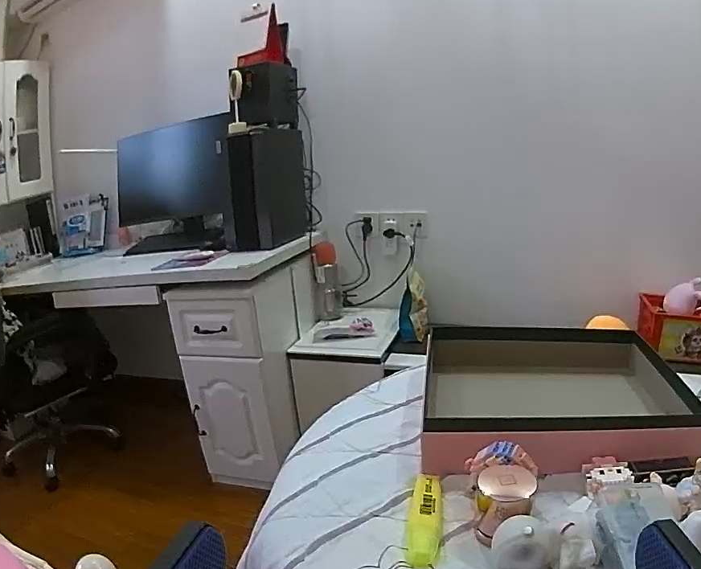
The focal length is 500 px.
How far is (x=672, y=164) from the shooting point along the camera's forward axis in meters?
1.329

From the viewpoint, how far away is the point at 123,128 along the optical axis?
1.938 meters

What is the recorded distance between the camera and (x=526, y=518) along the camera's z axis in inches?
11.26

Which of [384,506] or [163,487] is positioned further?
[163,487]

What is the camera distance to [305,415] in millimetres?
1525

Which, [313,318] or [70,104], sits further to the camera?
[70,104]

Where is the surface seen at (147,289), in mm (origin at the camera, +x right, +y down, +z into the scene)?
(-601, -6, 1386)

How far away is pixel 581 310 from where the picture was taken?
1533mm

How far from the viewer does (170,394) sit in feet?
7.073

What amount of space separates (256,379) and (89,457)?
0.955 meters

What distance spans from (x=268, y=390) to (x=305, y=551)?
1.073 meters

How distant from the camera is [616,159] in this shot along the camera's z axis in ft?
4.566

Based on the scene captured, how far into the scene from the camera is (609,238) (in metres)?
1.456

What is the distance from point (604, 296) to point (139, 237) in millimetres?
1818

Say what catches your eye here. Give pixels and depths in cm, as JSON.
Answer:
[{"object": "rose-gold round case", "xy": [507, 490], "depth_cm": 31.4}, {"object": "yellow highlighter", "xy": [424, 521], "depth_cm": 33.4}, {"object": "monitor", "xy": [172, 182], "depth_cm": 172.0}, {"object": "office chair", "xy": [35, 366], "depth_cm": 152.6}, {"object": "white roll", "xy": [516, 547], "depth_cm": 27.1}]

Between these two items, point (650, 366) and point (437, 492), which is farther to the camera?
point (650, 366)

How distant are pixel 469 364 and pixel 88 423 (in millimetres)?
1761

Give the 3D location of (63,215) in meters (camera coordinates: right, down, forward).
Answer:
(-1.403, -0.395, 2.120)
